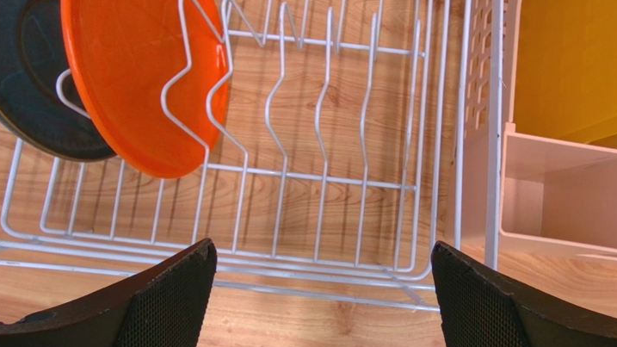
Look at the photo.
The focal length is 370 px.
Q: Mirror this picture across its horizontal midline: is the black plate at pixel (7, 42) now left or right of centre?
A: left
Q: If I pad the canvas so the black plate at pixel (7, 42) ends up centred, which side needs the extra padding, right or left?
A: left
